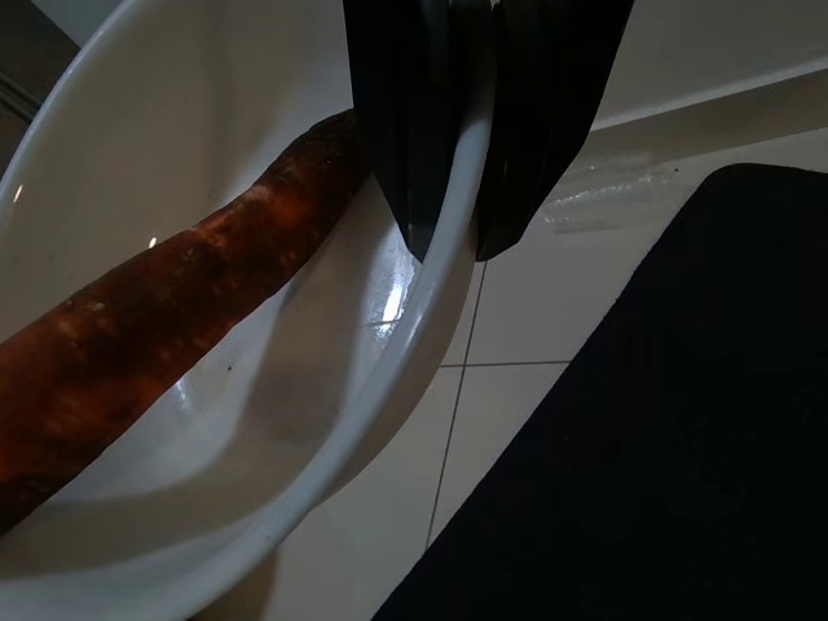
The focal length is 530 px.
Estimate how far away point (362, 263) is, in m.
0.13
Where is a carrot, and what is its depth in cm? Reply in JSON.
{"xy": [84, 369], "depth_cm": 9.5}
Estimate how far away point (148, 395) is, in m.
0.10
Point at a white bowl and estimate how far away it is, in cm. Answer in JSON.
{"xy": [185, 96], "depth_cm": 15.5}
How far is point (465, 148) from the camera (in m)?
0.07
